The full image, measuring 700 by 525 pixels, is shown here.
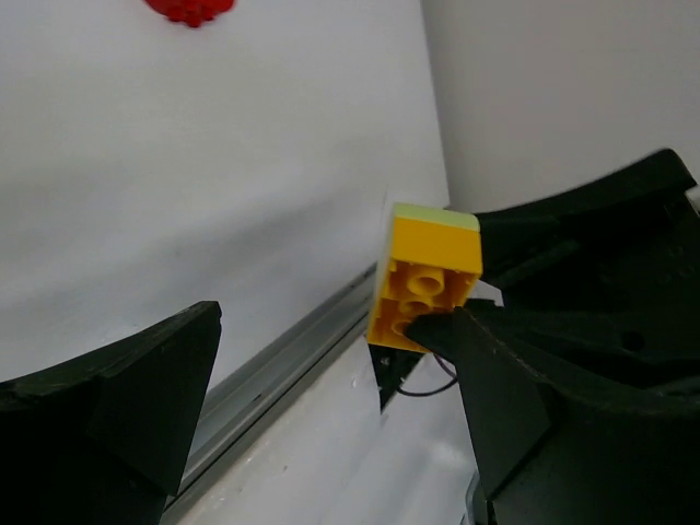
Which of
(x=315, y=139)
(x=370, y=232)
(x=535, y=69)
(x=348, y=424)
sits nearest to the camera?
(x=315, y=139)

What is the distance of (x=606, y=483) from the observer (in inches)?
2.41

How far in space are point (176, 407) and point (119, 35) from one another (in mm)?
269

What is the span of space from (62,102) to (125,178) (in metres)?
0.05

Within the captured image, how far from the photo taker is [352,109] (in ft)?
1.66

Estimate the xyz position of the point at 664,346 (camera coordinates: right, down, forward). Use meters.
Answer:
(0.108, 0.027, 0.146)

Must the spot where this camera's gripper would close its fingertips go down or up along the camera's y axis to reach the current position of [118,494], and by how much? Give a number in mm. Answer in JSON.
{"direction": "down", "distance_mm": 30}

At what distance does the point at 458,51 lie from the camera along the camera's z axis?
0.71m

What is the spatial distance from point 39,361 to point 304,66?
34.5 centimetres

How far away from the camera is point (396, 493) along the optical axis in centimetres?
59.0

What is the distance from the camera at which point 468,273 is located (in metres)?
0.15

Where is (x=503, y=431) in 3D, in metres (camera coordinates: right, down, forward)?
(0.035, 0.038, 0.098)

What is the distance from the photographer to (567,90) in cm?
64.6

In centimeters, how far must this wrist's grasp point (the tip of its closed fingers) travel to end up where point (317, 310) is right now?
30.2

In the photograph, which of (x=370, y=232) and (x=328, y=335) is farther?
(x=370, y=232)

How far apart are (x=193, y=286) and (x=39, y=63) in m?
0.16

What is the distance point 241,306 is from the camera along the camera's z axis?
361 millimetres

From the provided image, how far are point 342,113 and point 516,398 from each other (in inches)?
17.64

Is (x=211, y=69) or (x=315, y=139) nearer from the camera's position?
(x=211, y=69)

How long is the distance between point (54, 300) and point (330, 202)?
0.28 meters

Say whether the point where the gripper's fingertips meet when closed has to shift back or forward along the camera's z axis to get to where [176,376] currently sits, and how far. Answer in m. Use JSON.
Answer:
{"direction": "back", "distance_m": 0.034}

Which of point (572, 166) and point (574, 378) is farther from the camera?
point (572, 166)

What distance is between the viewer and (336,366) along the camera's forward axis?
0.46 metres

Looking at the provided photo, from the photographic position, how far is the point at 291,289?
41.3 cm

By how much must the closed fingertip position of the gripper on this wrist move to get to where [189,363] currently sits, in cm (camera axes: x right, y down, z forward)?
(-4.1, 1.2, -2.5)

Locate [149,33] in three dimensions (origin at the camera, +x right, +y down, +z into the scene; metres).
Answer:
(-0.139, -0.161, 0.294)

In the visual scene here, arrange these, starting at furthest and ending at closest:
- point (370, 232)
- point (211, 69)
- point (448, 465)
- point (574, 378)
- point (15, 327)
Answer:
point (448, 465), point (370, 232), point (211, 69), point (15, 327), point (574, 378)
